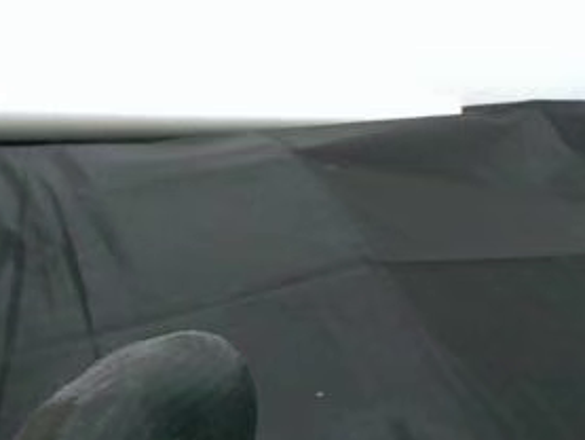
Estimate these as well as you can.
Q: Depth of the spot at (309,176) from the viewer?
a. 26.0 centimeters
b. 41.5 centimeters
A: b
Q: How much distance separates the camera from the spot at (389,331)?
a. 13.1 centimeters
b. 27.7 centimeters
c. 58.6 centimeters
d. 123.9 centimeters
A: b
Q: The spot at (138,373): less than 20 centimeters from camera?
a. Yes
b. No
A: a
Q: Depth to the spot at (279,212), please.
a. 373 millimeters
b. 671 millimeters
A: a
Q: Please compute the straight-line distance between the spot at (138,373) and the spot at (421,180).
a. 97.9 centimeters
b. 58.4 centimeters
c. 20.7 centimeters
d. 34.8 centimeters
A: d
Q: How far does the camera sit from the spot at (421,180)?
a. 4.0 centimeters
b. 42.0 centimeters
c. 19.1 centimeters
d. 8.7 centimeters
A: b
